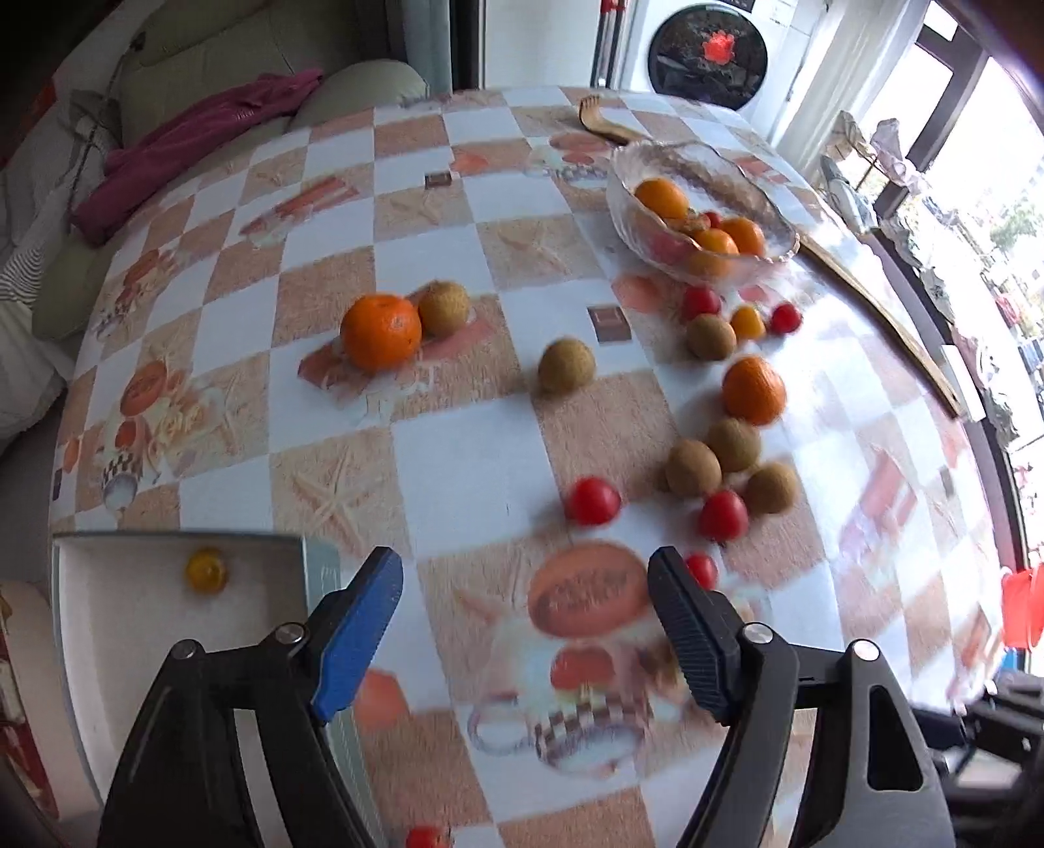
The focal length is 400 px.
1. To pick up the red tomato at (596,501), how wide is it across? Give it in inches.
0.8 in
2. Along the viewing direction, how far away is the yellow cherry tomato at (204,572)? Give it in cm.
12.7 cm
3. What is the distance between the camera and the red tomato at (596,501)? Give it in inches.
6.0 in
